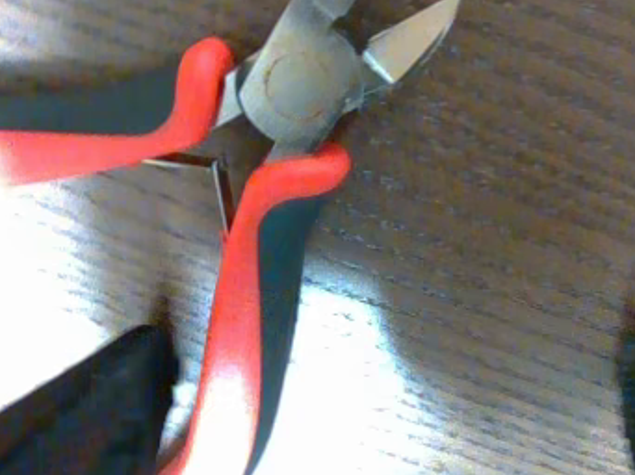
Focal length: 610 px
How far should you strafe to line up with the red pliers located at (36, 138), in cm?
Left: 5cm.

